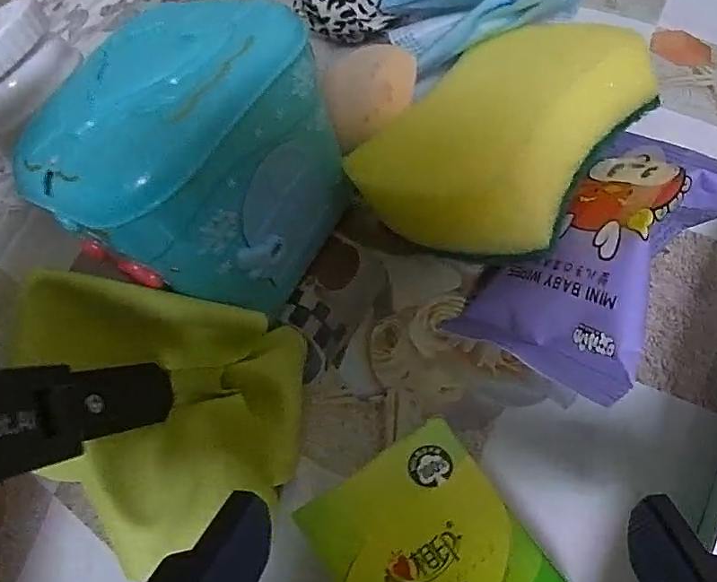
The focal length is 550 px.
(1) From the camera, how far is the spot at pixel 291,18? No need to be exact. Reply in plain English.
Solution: The camera is 137 mm from the spot at pixel 291,18.
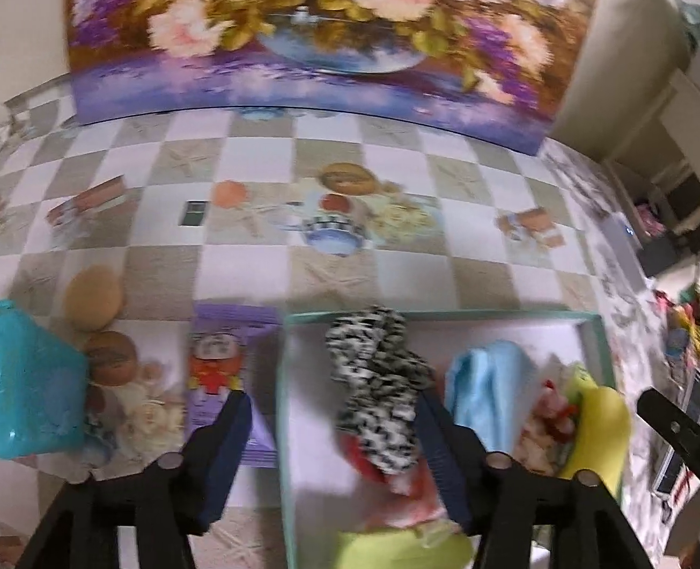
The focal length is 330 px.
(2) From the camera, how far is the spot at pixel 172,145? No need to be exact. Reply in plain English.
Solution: The camera is 269 mm from the spot at pixel 172,145.
